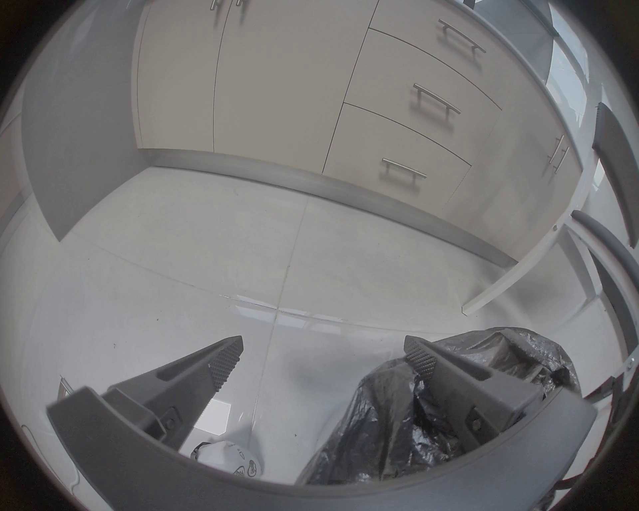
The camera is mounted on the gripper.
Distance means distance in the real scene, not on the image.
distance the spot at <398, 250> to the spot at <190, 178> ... 0.81 m
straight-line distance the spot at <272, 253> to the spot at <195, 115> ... 0.52 m
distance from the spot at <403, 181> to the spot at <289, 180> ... 0.40 m
